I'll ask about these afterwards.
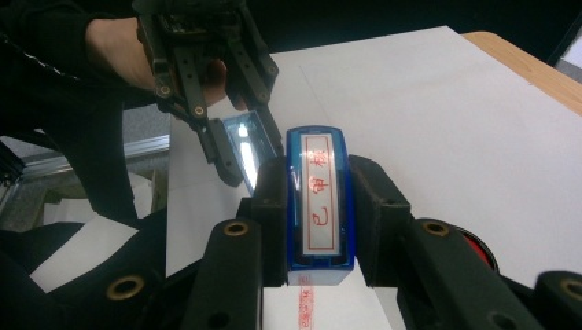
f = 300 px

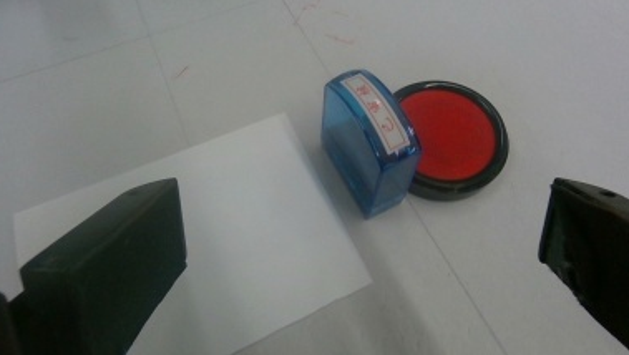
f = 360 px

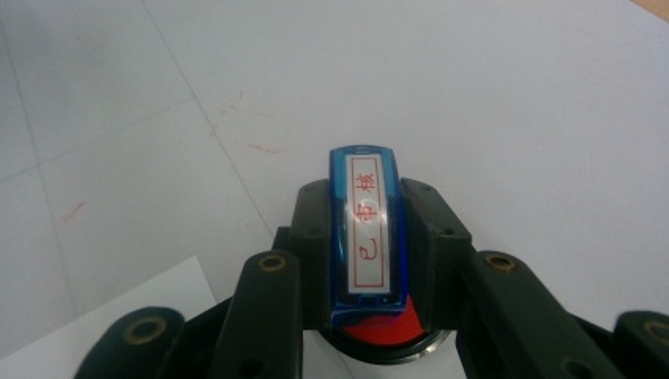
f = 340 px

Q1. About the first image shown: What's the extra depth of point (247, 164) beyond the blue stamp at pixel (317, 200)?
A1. ~0.091 m

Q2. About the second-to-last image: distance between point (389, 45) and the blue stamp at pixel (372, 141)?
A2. ~0.121 m

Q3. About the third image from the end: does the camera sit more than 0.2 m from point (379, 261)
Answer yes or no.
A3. no

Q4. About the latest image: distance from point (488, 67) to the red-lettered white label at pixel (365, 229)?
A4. ~0.180 m

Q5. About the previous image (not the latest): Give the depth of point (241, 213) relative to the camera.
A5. ~0.182 m

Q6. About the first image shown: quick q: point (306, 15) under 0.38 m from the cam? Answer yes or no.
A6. no

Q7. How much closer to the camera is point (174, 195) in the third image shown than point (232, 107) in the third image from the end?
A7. 0.225 m

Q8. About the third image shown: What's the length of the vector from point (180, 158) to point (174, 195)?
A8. ~0.022 m

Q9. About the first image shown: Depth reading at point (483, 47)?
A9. ~0.511 m

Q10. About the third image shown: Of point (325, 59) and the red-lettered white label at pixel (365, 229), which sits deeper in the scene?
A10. point (325, 59)

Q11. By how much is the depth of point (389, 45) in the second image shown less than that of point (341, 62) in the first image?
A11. 0.239 m

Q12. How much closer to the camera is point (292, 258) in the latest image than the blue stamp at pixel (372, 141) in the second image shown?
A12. 0.061 m

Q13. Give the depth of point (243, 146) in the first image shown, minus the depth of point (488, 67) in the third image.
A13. -0.035 m

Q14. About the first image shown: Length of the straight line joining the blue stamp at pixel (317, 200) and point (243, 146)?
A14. ~0.103 m

